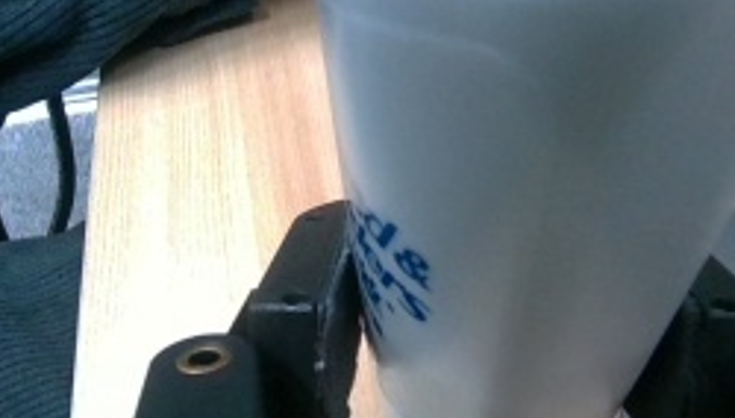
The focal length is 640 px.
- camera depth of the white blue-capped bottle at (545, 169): 5 centimetres
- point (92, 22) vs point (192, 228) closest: Point (192, 228)
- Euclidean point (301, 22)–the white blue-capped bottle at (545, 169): 26 centimetres
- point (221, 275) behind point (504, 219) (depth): 15 centimetres
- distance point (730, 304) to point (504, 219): 4 centimetres
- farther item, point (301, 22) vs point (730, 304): Point (301, 22)
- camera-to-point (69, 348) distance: 23 centimetres
